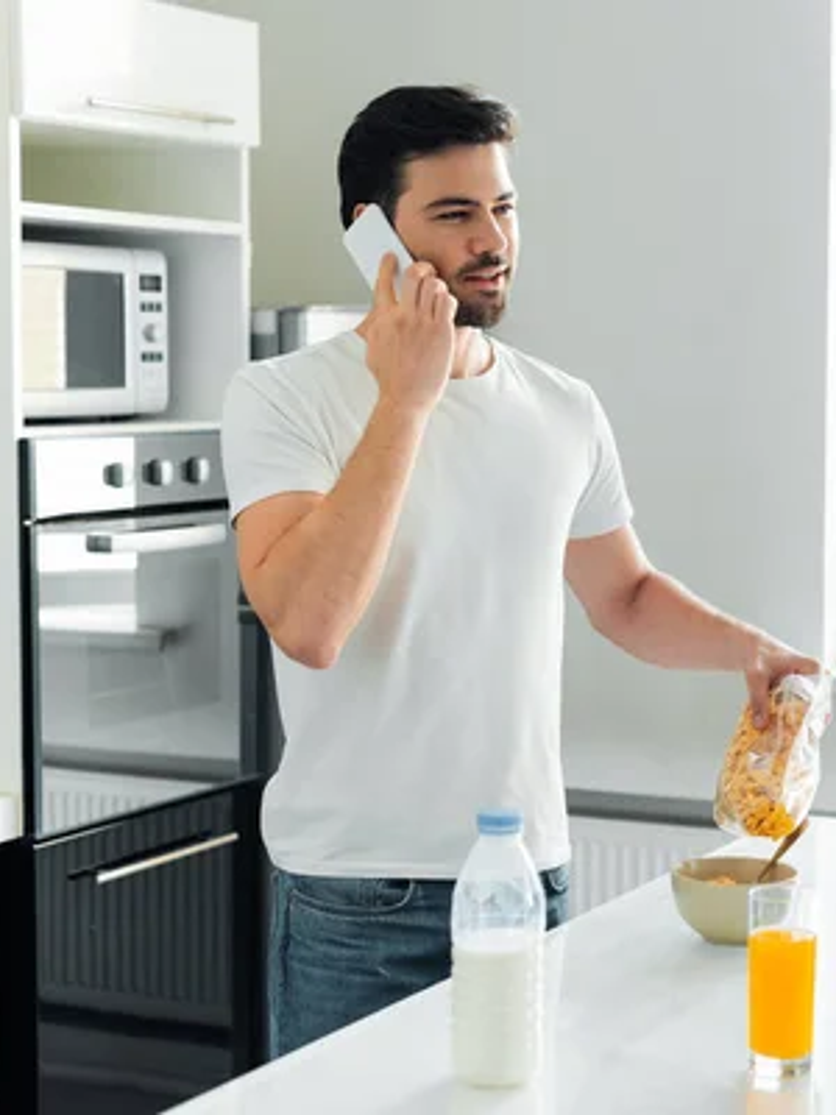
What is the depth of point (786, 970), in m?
1.66
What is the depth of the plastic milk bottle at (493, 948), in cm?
162.2
